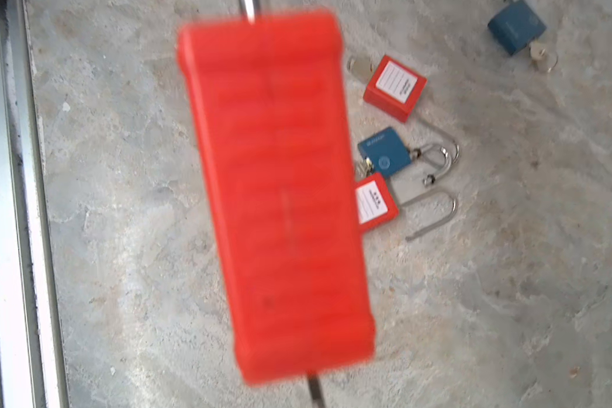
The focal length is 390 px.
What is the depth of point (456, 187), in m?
0.364
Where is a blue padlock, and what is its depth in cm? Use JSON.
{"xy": [515, 26], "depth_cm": 38.5}
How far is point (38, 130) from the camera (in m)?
0.343
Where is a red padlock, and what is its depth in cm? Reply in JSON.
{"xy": [394, 89], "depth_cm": 35.6}
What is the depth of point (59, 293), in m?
0.318
